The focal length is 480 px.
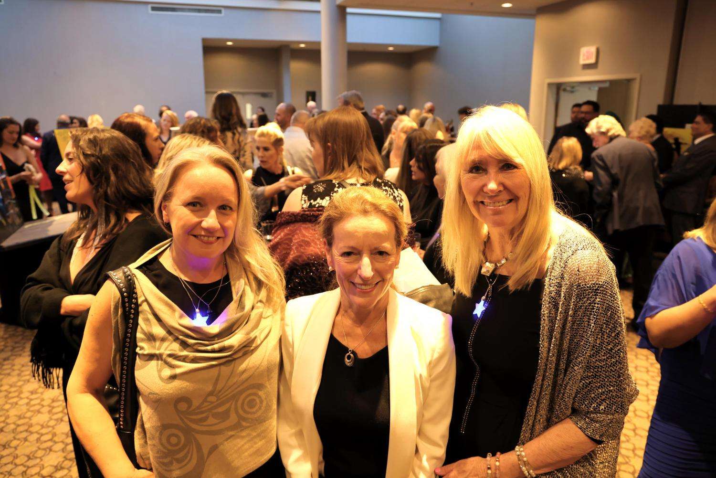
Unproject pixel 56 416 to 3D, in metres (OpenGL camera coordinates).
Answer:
(-2.13, -1.25, -3.40)

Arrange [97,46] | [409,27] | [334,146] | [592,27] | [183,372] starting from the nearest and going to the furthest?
[183,372]
[334,146]
[592,27]
[97,46]
[409,27]

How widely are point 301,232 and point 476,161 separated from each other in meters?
0.86

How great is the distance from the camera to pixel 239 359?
1.43m

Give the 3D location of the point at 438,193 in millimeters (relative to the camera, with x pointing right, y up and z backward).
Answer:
(490, 278, -2922)

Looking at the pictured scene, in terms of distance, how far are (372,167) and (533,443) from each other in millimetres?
1567

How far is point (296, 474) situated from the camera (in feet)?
4.89

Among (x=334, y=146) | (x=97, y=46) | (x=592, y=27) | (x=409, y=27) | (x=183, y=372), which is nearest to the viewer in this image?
(x=183, y=372)

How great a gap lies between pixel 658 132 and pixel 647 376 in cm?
377

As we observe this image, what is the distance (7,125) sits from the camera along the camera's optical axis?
5.59 metres

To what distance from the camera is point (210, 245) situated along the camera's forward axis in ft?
4.77

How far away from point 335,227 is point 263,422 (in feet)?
2.10

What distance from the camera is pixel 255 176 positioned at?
3.86 meters

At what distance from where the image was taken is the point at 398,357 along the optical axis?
1443mm

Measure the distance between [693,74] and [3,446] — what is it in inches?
330

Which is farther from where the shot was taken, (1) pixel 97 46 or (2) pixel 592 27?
(1) pixel 97 46

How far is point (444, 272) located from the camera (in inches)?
80.4

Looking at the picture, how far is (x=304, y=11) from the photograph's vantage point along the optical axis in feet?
47.9

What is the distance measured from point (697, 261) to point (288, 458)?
5.30 feet

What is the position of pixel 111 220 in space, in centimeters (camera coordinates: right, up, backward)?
(-100, 8, -195)

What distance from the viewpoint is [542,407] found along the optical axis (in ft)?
4.51

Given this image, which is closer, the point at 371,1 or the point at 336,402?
the point at 336,402
